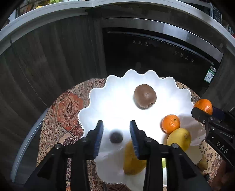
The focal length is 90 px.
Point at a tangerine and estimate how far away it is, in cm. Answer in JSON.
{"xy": [170, 124], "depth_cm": 16.9}
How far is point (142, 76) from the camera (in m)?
0.245
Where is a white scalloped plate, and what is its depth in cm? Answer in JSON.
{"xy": [102, 102], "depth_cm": 21.2}
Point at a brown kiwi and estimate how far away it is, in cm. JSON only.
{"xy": [144, 96], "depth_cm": 20.7}
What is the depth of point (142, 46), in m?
0.344
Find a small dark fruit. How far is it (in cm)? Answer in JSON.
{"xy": [116, 137], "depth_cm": 18.9}
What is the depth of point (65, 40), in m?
0.265
